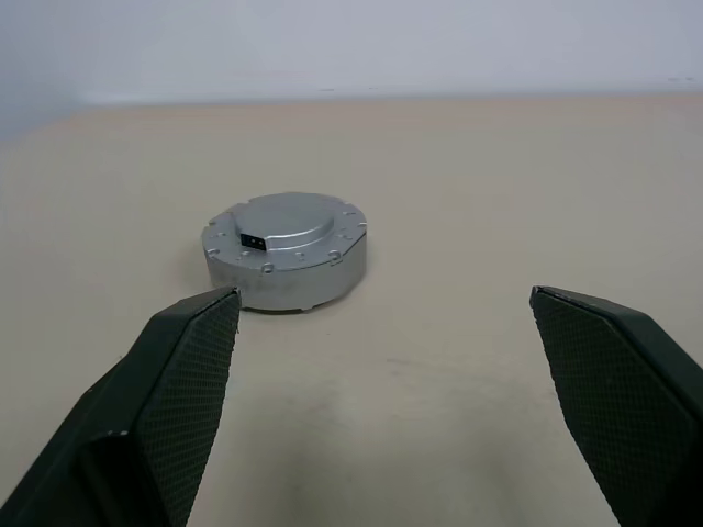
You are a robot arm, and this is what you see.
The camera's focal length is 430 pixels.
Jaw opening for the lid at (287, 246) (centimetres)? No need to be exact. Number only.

8

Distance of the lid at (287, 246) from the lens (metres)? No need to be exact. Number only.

0.22

